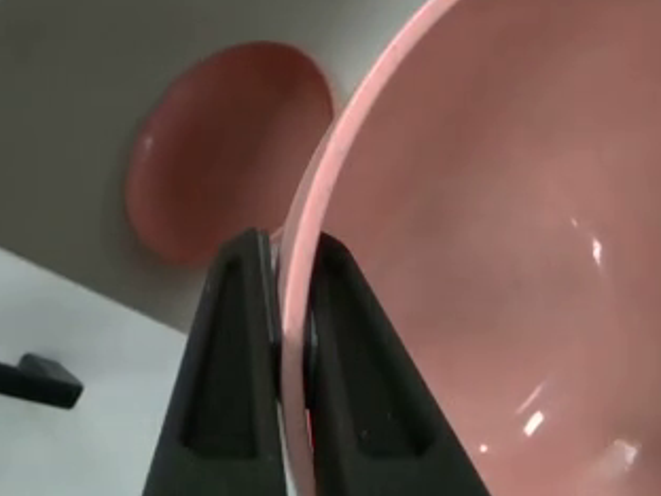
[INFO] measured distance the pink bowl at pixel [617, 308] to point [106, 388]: 223 millimetres
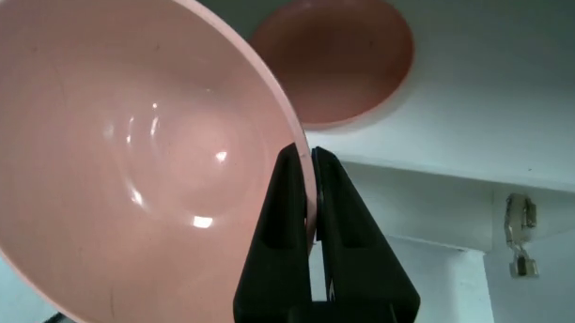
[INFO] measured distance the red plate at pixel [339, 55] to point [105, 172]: 243 millimetres
